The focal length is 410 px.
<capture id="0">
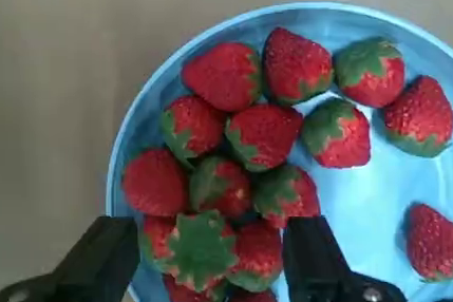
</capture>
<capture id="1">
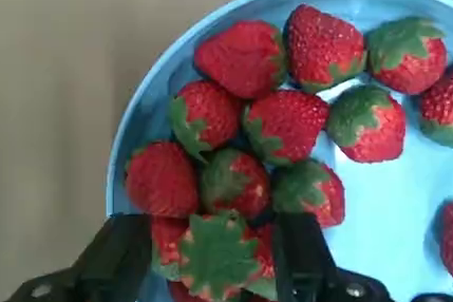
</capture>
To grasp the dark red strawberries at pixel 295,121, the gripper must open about 1.3 inches.
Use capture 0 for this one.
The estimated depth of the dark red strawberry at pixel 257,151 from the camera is 7.2 inches.
